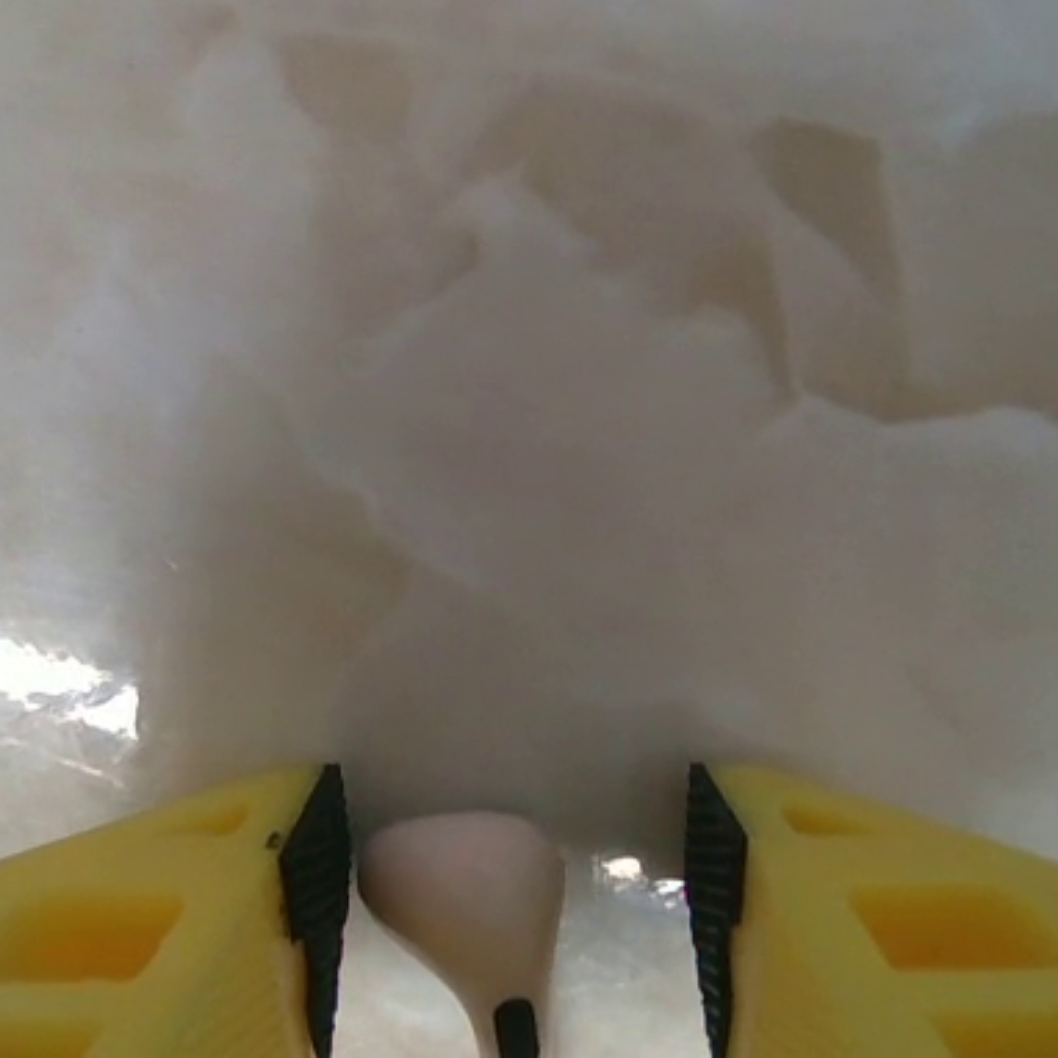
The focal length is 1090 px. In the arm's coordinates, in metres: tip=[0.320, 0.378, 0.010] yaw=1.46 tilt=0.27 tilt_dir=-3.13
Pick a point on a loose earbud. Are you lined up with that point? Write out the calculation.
Loose earbud: pixel (452, 876)
Spot straight below the gripper: (520, 816)
Gap right in the picture ≈ -0.005 m
Gap up in the picture ≈ 0.000 m
Picture right, in the arm's axes = (cos(yaw), sin(yaw)) = (cos(1.46), sin(1.46)) = (0.111, 0.994)
Picture up, in the arm's axes = (-sin(yaw), cos(yaw)) = (-0.994, 0.111)
Move = gap right × picture right + gap up × picture up = -0.005 × (0.111, 0.994) + 0.000 × (-0.994, 0.111) = (-0.001, -0.005) m
Goal = tip + move = (0.320, 0.378) + (-0.001, -0.005) = (0.319, 0.373) m
Distance to move = √((-0.001)² + (-0.005)²) = 0.005 m
Lined up (within 0.02 m)? 0.005 < 0.02, so yes
